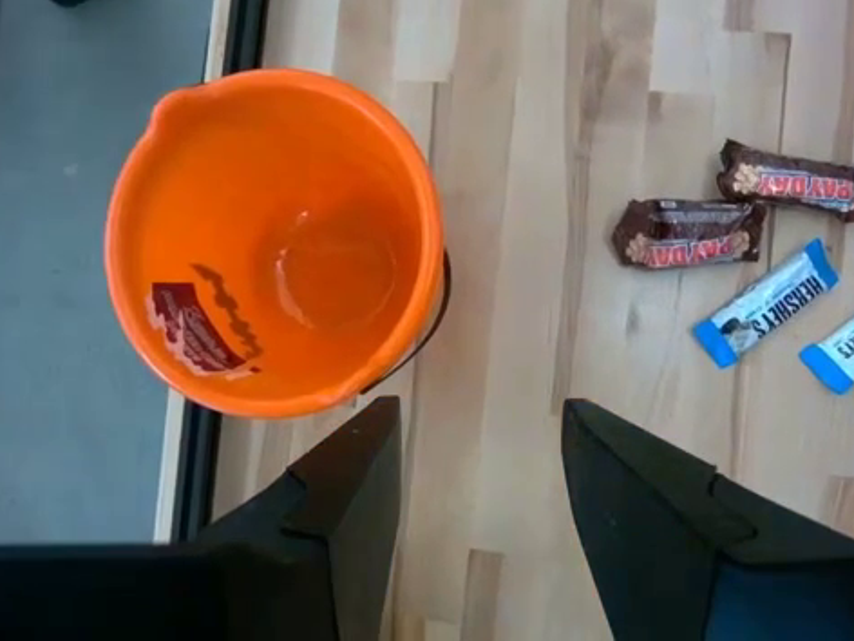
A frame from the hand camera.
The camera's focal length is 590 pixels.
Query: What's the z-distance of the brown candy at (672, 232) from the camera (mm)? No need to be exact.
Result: ~368 mm
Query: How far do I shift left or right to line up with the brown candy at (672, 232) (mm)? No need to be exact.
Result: 141 mm right
